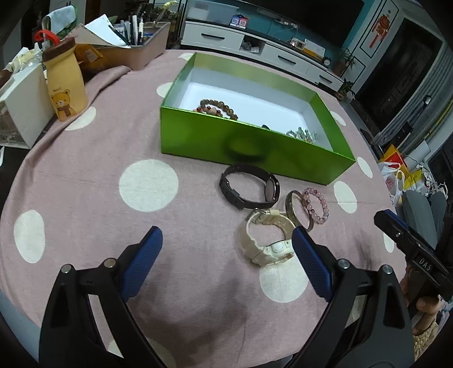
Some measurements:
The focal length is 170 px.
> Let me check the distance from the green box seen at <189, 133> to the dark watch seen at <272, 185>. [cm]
11.3 centimeters.
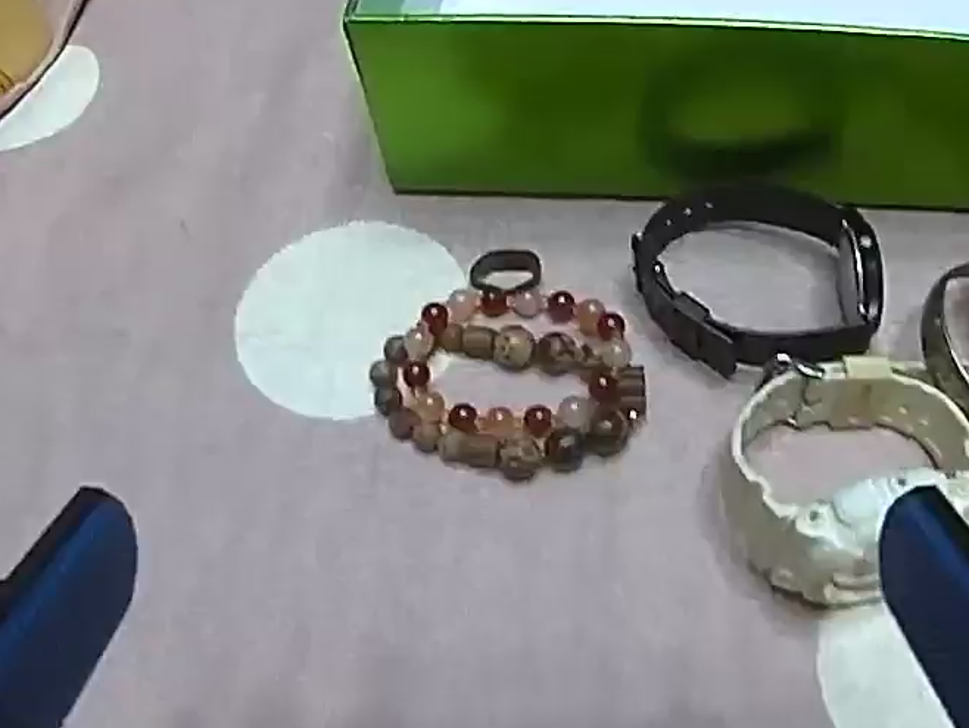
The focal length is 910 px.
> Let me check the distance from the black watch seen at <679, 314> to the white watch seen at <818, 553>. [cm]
7.7 centimeters.
